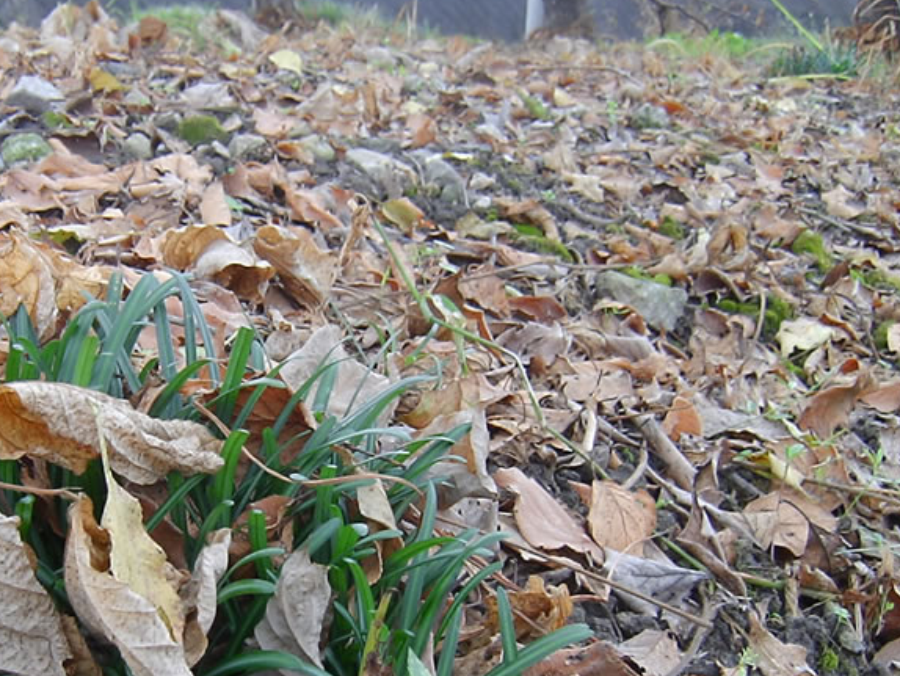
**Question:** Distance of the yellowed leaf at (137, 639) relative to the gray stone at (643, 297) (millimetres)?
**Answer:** 673 millimetres

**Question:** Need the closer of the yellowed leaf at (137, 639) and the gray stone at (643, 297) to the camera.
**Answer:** The yellowed leaf

